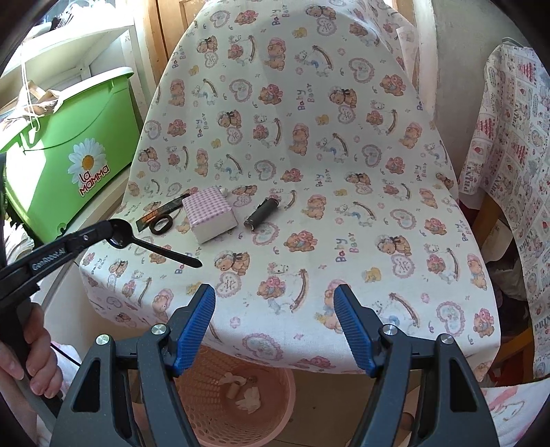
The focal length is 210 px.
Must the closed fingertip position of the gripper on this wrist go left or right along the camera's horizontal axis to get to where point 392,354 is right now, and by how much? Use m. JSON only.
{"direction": "right", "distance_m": 0.040}

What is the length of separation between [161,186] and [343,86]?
348 mm

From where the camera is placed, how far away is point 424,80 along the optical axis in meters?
0.28

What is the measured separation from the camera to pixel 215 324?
0.528ft

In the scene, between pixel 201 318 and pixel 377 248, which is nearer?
pixel 201 318

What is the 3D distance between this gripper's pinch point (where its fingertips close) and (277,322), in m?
0.04

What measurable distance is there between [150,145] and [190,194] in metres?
0.12

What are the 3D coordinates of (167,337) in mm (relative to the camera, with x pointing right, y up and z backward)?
(-42, -42, -68)

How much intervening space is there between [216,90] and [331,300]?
306mm

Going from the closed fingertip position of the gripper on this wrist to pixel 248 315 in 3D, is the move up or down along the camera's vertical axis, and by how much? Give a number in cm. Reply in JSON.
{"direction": "down", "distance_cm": 3.3}

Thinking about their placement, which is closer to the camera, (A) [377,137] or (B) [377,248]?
(B) [377,248]

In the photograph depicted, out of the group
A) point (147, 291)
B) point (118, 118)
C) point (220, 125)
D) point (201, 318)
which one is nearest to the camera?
point (201, 318)

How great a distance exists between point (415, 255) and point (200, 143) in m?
0.34

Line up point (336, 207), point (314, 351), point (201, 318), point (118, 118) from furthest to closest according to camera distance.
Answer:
point (118, 118), point (336, 207), point (314, 351), point (201, 318)

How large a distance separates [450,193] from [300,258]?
0.862ft

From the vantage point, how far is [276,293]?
6.94 inches

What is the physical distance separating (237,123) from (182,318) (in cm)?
28.0

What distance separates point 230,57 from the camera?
0.21m

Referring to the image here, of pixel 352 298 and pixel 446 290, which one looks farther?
pixel 446 290

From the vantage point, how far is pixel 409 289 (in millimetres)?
155

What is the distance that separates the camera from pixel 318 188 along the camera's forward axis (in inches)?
11.04

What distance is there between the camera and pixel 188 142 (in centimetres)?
31.3

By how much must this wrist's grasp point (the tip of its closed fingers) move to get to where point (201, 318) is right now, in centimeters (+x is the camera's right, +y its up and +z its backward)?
(-3.6, -0.4, 3.9)

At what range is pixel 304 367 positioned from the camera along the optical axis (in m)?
0.14

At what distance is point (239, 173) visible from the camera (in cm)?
32.6

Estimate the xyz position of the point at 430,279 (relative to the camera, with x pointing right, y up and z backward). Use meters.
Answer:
(0.147, -0.045, -0.156)

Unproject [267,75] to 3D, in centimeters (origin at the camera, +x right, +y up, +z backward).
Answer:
(-1.0, 20.8, -22.6)
